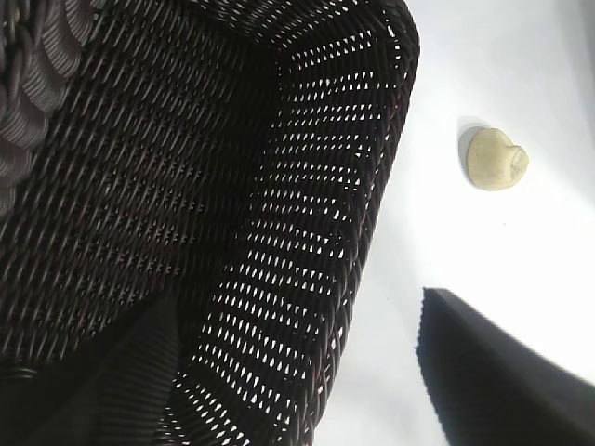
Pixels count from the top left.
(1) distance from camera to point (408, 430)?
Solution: Point (408, 430) sits about 41.6cm away.
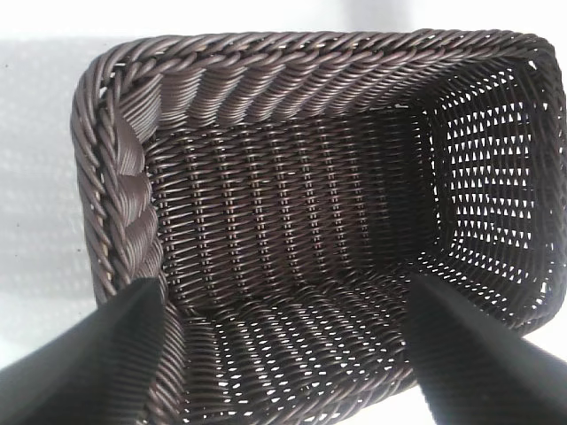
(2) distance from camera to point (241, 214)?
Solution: Point (241, 214) sits about 31.0cm away.
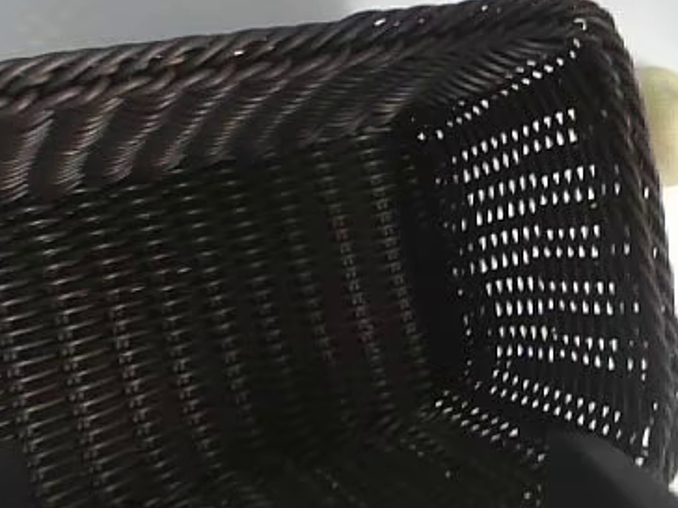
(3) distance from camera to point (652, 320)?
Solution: Point (652, 320) sits about 35.9cm away.
